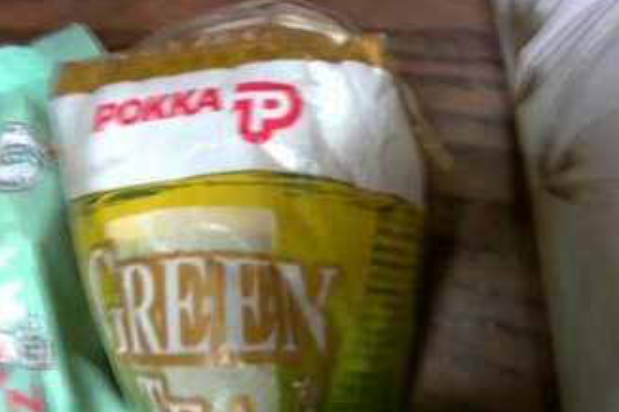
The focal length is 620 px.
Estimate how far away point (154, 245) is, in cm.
8.8
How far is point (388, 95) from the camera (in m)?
0.092
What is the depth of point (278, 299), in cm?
8.5
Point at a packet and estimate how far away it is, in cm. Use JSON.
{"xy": [243, 168], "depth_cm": 8.6}
